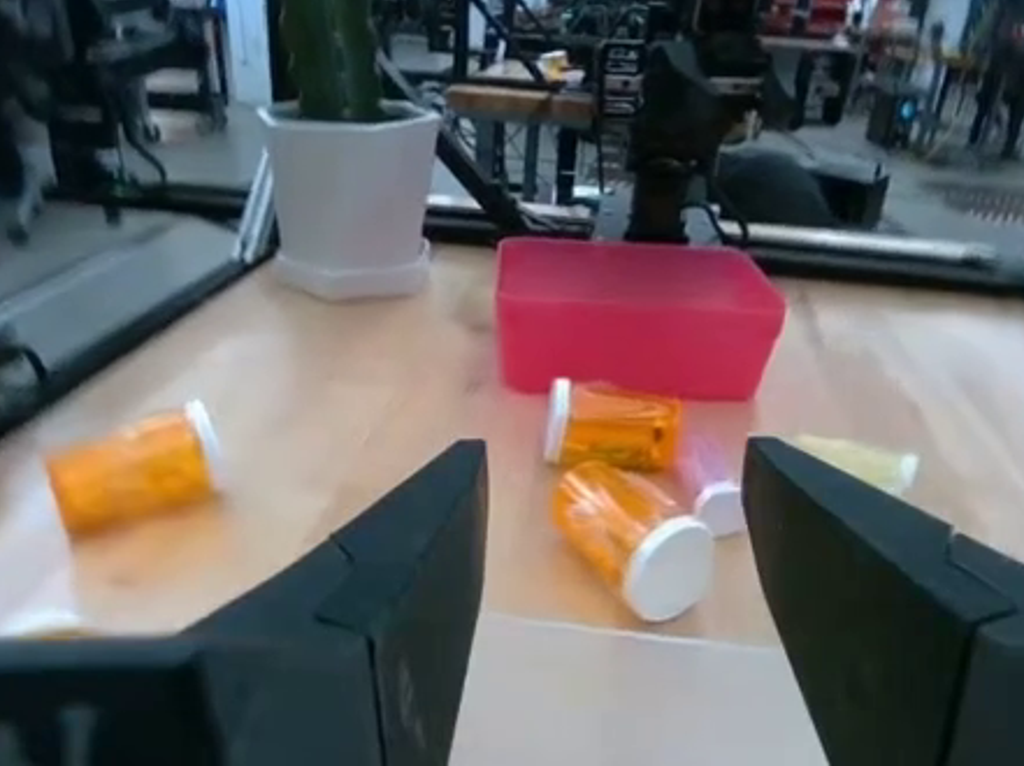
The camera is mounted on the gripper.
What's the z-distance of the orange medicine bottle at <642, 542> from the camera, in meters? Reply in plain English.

From the viewpoint of this photo, the orange medicine bottle at <642, 542> is 0.29 meters away.

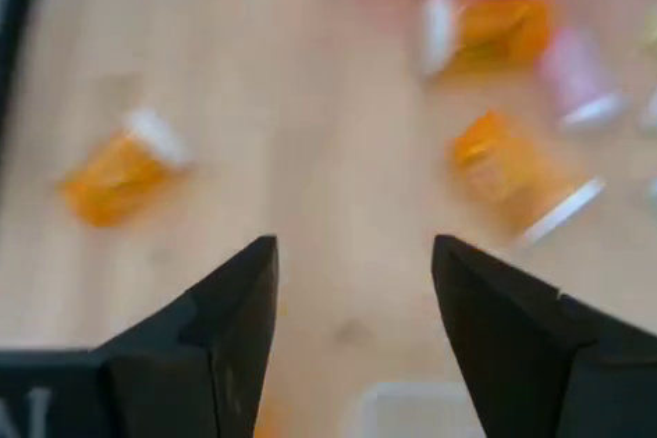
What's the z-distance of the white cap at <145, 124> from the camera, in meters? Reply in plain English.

From the viewpoint of this photo, the white cap at <145, 124> is 0.25 meters away.

